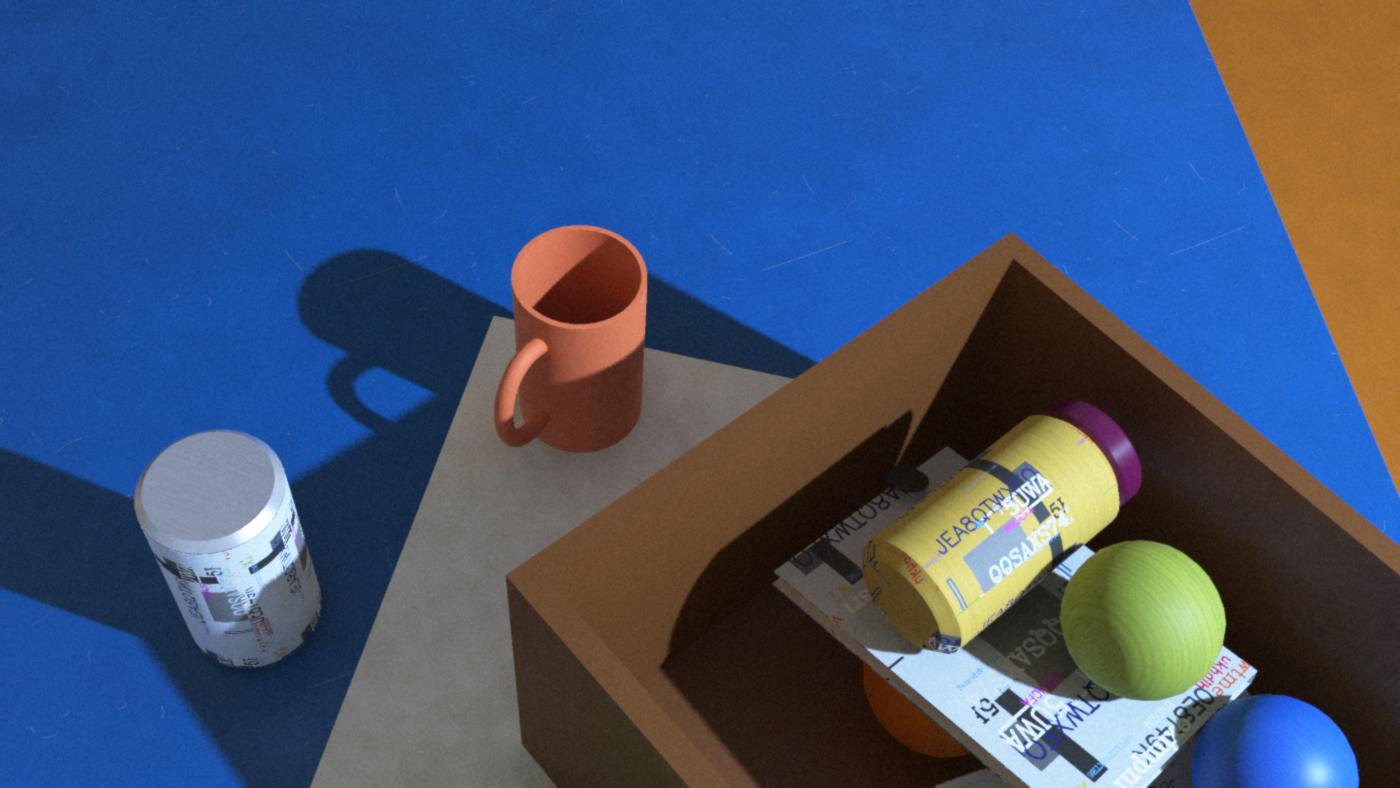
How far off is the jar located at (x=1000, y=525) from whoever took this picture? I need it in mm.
Approximately 653 mm.
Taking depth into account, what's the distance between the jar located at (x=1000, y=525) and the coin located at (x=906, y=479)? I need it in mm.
Best guess: 100 mm.
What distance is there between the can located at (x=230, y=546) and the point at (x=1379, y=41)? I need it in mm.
Estimated: 2392 mm.
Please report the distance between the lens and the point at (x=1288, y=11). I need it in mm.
About 2574 mm.
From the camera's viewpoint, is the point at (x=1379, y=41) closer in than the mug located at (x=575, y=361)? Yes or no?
no
